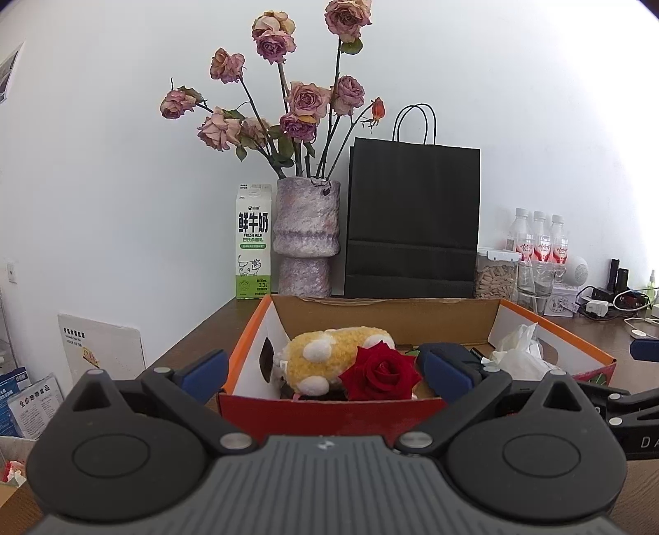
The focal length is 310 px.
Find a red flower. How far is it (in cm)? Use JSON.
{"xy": [381, 374], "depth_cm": 20.8}
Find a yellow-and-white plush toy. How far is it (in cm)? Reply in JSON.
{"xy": [312, 363], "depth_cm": 23.7}
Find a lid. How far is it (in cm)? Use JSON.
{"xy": [495, 255], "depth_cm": 54.6}
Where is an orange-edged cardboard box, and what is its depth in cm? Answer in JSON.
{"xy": [479, 324], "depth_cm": 39.8}
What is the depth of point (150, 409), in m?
0.080
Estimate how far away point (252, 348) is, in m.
0.240
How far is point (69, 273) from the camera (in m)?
0.751
